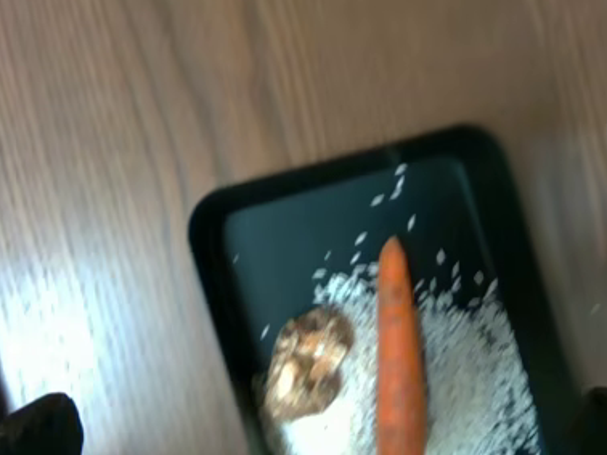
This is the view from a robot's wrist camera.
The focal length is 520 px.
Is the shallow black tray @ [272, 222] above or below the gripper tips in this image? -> above
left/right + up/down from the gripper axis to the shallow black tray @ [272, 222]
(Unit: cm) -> 3.3 centimeters left, 6.1 centimeters down
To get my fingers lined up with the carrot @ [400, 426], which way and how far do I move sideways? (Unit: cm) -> 4.2 centimeters right
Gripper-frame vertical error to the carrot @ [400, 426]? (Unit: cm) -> 15.5 centimeters down
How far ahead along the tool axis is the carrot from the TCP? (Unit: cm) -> roughly 14.5 centimeters
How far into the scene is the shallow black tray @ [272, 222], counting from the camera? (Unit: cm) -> roughly 31.6 centimeters
